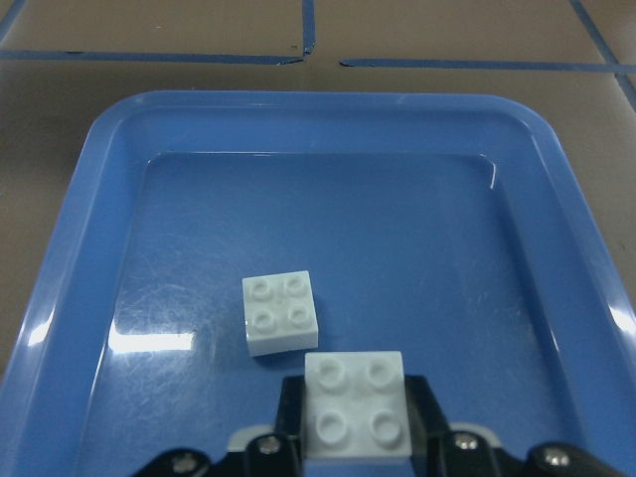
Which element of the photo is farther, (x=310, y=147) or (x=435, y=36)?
(x=435, y=36)

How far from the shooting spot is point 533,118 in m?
0.27

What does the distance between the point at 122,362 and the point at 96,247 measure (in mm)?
58

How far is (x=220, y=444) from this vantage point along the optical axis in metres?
0.19

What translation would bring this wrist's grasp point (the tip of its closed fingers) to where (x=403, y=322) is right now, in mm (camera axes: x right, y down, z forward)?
(30, -16, 69)

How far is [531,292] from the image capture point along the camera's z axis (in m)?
0.24

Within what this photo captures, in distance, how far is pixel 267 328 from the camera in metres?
0.20

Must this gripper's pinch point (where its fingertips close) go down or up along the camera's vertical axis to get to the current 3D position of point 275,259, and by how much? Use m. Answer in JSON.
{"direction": "up", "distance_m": 0.046}

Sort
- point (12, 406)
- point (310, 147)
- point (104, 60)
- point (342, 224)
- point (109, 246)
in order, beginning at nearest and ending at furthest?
point (12, 406), point (109, 246), point (342, 224), point (310, 147), point (104, 60)

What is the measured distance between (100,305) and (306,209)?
0.388 feet

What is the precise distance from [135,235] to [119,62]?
163 mm

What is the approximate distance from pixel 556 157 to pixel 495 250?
6.2 centimetres

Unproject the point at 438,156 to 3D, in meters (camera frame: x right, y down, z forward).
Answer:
(0.076, -0.052, 0.295)

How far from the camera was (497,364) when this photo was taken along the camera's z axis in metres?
0.22

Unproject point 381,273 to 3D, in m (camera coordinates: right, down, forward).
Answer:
(0.032, 0.019, 0.245)

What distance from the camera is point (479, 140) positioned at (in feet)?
0.95

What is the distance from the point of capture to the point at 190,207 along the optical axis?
265 mm

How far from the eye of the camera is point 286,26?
0.37 metres

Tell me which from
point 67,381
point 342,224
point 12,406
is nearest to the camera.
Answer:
point 12,406

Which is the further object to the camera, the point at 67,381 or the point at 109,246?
the point at 109,246

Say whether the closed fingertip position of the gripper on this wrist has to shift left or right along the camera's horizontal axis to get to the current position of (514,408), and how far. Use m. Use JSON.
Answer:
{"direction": "right", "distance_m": 0.075}

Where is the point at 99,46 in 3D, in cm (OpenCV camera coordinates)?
(-16.8, -14.7, 35.1)

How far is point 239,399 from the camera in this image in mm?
205

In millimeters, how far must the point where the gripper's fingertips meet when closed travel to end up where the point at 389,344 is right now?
66

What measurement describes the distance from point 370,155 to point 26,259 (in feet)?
0.67

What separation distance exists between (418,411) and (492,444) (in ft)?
0.08
